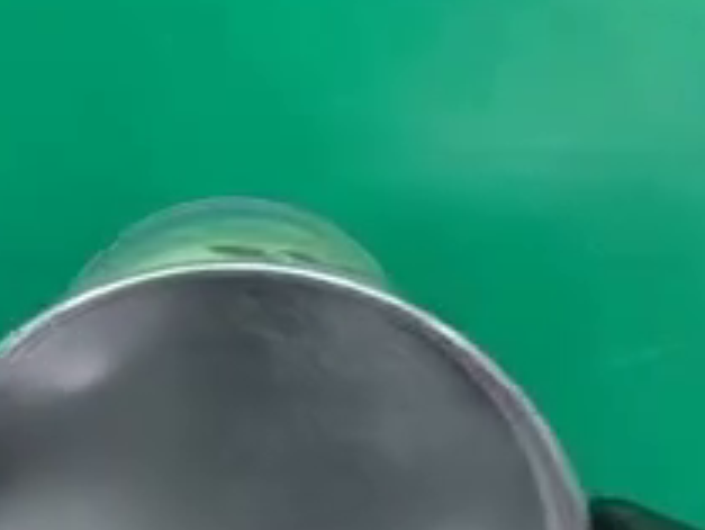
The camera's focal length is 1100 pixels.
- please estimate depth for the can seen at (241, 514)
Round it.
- roughly 11 cm
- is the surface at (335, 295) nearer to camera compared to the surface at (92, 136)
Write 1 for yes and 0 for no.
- 1
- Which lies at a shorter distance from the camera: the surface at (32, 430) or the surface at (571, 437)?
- the surface at (32, 430)
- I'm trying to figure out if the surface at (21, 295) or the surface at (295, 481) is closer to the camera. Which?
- the surface at (295, 481)
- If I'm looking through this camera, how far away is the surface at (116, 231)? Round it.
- roughly 20 cm
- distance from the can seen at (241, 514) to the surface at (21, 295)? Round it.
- roughly 11 cm
